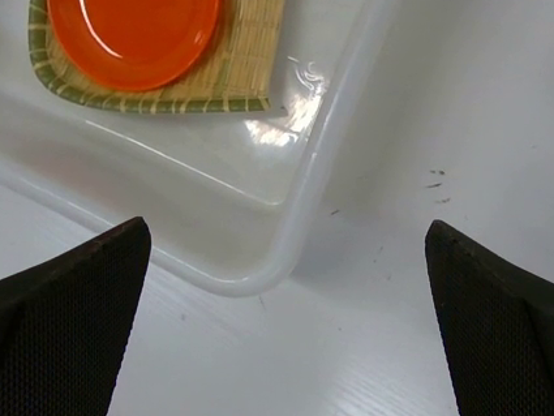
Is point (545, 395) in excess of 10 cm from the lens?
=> No
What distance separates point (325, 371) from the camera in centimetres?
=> About 43.1 cm
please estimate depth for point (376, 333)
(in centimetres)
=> About 41.8 cm
